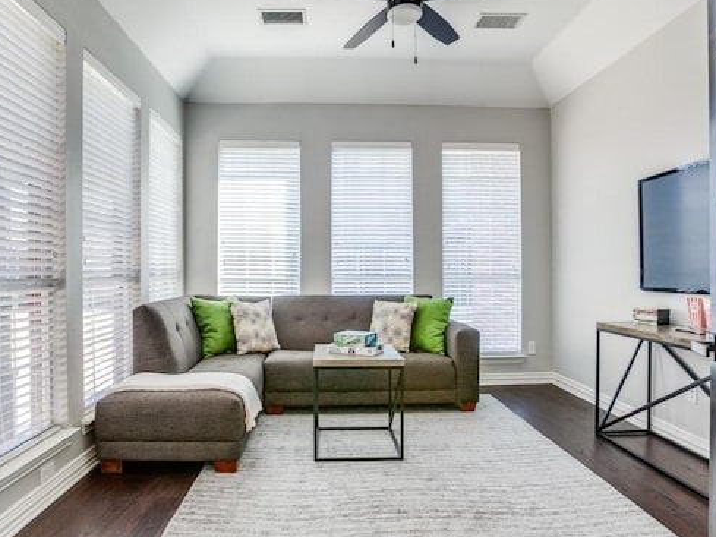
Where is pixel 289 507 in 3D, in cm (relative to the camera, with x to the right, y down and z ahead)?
(-33, 114, 228)

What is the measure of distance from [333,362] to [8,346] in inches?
65.0

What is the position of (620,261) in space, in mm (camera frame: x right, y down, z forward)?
(2046, -54, 3912)

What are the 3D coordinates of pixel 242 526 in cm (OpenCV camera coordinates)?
(-51, 114, 210)

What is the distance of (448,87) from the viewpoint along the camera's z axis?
4781mm

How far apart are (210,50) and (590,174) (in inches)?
137

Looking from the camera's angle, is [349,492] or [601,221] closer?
[349,492]

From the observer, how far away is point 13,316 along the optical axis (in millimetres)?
2139

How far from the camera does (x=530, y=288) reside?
16.4ft

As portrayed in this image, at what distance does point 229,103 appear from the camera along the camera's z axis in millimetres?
4766

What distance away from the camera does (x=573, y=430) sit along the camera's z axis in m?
3.50

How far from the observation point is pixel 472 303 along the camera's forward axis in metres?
4.97

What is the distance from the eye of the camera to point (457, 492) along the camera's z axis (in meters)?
2.46

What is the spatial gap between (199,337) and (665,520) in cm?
326

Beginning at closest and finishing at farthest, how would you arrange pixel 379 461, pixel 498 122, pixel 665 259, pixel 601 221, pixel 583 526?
1. pixel 583 526
2. pixel 379 461
3. pixel 665 259
4. pixel 601 221
5. pixel 498 122

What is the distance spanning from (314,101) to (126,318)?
2.73 meters

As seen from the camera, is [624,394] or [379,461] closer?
[379,461]

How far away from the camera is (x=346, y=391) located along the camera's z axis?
3795mm

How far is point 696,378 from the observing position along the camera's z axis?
2991 mm

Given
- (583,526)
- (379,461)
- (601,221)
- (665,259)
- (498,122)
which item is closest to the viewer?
(583,526)

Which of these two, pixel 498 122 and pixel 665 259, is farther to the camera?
pixel 498 122

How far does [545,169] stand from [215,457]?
414 centimetres

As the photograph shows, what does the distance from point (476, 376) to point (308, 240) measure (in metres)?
2.05
